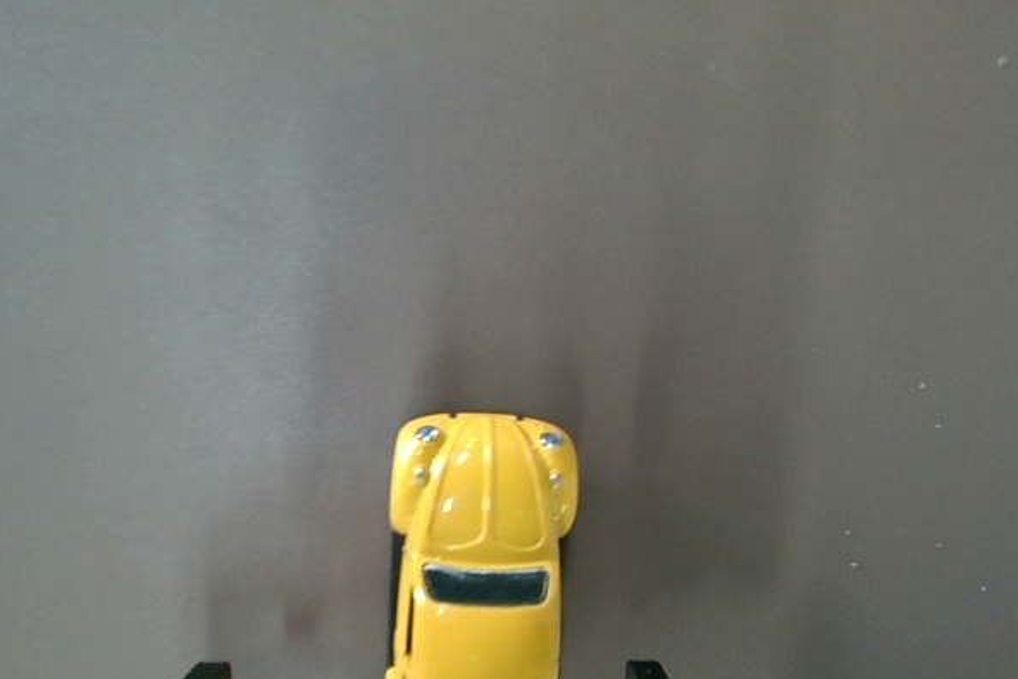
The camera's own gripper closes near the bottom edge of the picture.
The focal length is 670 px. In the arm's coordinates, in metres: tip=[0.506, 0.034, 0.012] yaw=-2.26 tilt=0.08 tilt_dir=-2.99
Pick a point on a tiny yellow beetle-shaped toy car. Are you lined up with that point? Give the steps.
Tiny yellow beetle-shaped toy car: pixel (476, 617)
Where the gripper would land: (430, 673)
Error right in the image: about 0.012 m
Error up in the image: about 0.019 m
Image right, in the arm's axes = (cos(yaw), sin(yaw)) = (cos(-2.26), sin(-2.26)) = (-0.636, -0.772)
Image up, in the arm's axes = (-sin(yaw), cos(yaw)) = (0.772, -0.636)
Move = error right * image right + error up * image up = 0.012 * (-0.636, -0.772) + 0.019 * (0.772, -0.636) = (0.007, -0.021) m
New position = tip + move = (0.506, 0.034) + (0.007, -0.021) = (0.513, 0.013) m
Distance to move = sqrt(0.007^2 + (-0.021)^2) = 0.022 m
Lined up (within 0.02 m)? 0.022 >= 0.02, so no
